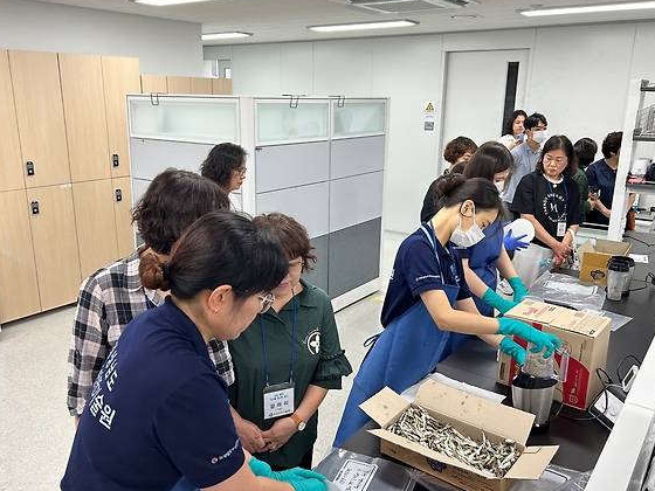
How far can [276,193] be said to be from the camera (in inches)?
155

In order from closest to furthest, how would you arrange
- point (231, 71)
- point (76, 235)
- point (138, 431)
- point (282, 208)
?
point (138, 431), point (282, 208), point (76, 235), point (231, 71)

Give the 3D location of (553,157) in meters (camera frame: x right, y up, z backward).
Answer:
(1.39, 0.54, -3.51)

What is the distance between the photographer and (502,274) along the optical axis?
115 inches

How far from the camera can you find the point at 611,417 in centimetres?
165

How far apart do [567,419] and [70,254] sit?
14.2 ft

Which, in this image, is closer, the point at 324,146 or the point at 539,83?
the point at 324,146

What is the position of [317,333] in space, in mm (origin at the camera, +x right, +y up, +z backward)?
(-32, -282, -1795)

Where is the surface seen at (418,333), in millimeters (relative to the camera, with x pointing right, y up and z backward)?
(340, -332, -2119)

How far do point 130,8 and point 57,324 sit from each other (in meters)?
2.96

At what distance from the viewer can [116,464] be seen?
3.42 ft

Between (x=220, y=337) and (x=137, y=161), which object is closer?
(x=220, y=337)

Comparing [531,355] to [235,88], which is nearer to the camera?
[531,355]

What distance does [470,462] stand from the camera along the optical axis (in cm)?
134

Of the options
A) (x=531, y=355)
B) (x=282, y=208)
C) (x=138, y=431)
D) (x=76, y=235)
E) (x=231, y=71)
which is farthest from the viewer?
(x=231, y=71)

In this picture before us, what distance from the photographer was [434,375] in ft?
6.20

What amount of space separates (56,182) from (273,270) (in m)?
4.20

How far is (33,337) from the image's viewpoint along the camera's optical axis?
14.2 feet

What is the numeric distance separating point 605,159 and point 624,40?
6.43 feet

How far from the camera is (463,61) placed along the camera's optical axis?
22.9 feet

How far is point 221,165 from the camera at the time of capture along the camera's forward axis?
2.95 meters

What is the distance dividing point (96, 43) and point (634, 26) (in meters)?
5.33

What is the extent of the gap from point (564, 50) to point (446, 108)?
4.90 ft
